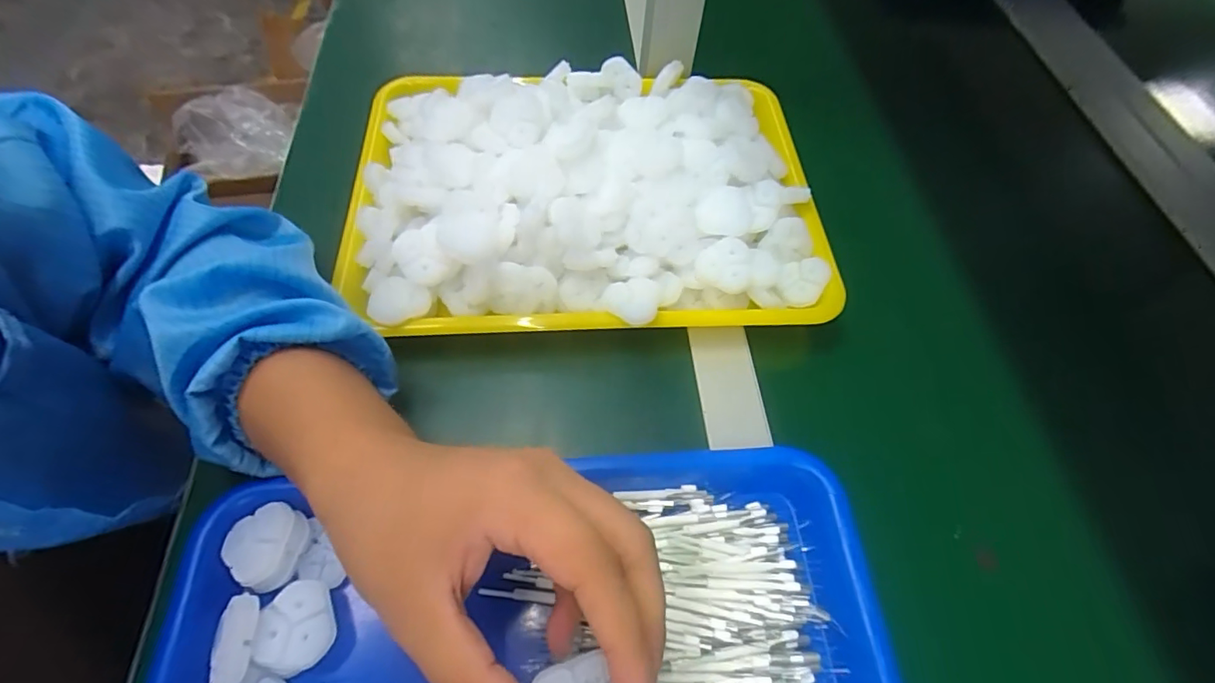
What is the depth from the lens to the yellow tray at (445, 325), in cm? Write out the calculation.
Opposite edges: (332, 280), (845, 283)
Real span across the view ≈ 36.1 cm
Span in pixels = √((845 - 332)² + (283 - 280)²) = 513 px
Focal length ≈ 540 px
Distance = focal length · real span / span in pixels = 540 · 36.1 / 513 = 38.0 cm
